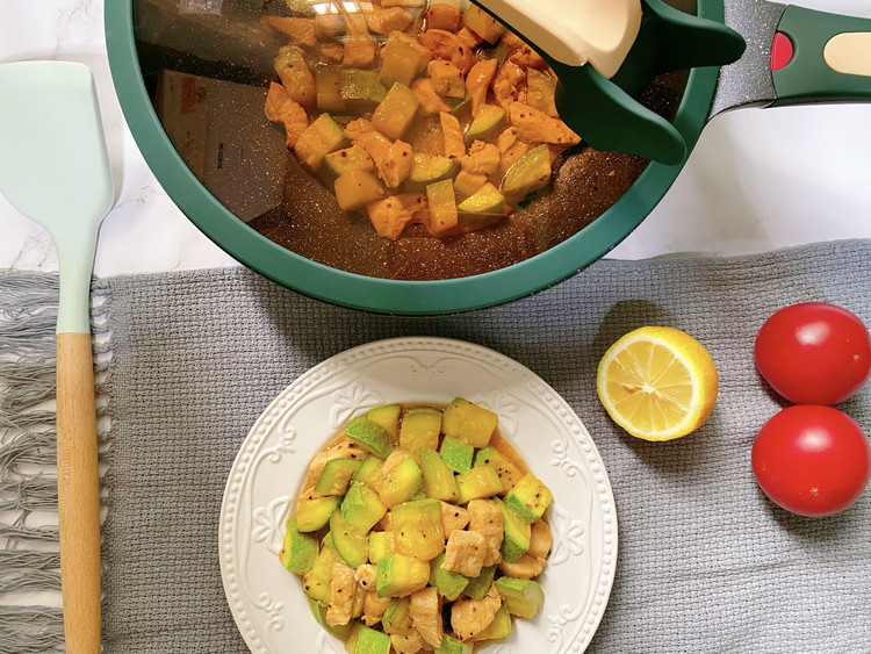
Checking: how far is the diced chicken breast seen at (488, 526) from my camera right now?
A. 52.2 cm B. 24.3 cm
A
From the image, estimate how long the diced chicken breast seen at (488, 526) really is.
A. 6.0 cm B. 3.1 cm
B
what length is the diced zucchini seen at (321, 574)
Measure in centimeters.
3.1 cm
